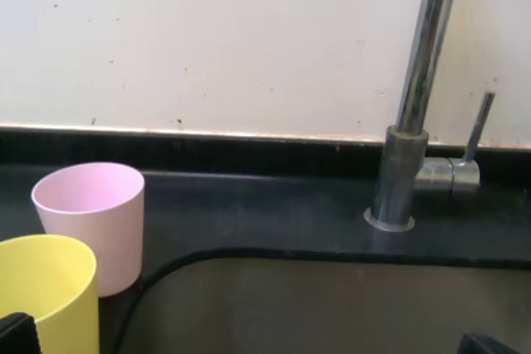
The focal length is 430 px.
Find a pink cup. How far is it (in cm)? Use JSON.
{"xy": [88, 196], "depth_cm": 32.9}
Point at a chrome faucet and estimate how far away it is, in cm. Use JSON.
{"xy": [412, 172], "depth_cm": 37.9}
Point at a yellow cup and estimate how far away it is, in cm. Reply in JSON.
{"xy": [30, 275], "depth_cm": 25.8}
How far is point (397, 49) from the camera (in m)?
0.440
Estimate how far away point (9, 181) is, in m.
0.473
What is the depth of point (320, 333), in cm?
33.9
